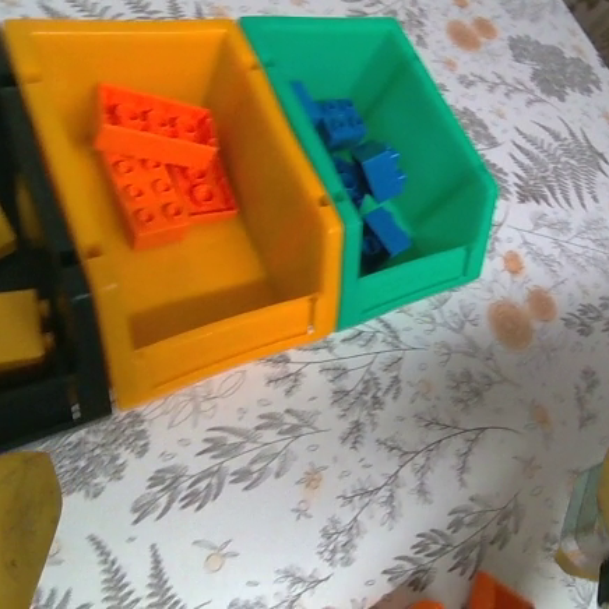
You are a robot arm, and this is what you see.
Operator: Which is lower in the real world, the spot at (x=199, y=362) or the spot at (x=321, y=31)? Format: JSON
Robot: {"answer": "spot at (x=199, y=362)"}
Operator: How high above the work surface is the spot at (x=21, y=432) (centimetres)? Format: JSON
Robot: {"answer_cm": 3.5}
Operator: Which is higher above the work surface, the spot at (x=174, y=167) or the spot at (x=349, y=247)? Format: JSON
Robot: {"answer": "spot at (x=349, y=247)"}
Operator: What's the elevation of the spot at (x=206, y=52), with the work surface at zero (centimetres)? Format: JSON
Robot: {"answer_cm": 6.6}
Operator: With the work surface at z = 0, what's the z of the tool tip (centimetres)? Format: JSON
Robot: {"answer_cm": 19.8}
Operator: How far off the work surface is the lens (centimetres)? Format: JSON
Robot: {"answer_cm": 28.9}
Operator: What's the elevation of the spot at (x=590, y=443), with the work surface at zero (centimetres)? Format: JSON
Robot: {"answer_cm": 0.0}
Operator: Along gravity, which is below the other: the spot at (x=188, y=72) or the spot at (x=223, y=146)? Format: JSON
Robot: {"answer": "spot at (x=223, y=146)"}
